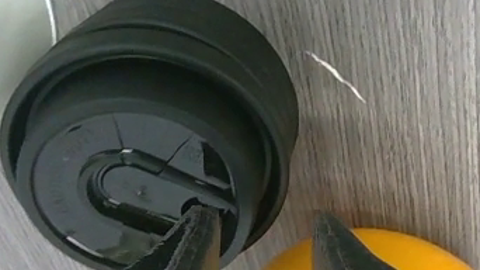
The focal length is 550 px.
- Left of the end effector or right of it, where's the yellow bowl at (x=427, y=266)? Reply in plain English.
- The answer is right.
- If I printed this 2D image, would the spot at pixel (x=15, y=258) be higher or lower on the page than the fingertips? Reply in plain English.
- The spot at pixel (x=15, y=258) is lower in the 2D image.
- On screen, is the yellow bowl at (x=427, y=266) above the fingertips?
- No.
